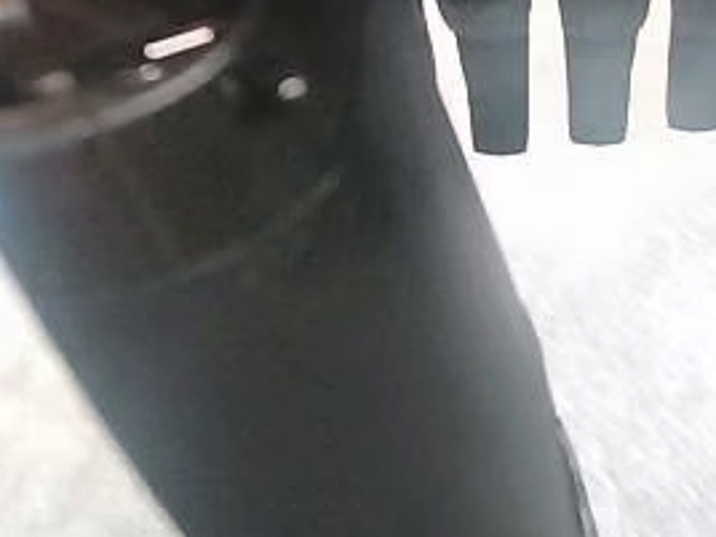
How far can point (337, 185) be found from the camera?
0.055 m

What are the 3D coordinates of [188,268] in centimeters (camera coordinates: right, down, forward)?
(-1.0, 0.0, 5.5)

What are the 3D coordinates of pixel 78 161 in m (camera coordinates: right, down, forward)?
(-0.016, -0.006, 0.052)

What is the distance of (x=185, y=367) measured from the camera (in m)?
0.059

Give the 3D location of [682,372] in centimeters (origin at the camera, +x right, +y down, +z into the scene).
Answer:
(20.7, 6.9, 49.4)

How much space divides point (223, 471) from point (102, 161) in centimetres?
2.5

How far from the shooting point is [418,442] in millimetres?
64

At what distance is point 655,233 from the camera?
1.855ft

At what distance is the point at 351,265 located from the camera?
0.057m

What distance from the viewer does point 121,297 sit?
0.057 m

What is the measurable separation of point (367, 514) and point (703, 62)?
98 mm

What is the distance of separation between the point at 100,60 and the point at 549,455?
0.167 ft

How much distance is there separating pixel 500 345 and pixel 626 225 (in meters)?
0.557

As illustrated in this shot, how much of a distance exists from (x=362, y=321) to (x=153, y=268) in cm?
1.4

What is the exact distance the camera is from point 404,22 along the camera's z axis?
6.0 centimetres

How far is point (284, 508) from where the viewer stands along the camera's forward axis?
6.6 cm

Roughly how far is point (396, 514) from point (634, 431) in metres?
0.469

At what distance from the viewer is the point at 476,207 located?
6.7cm
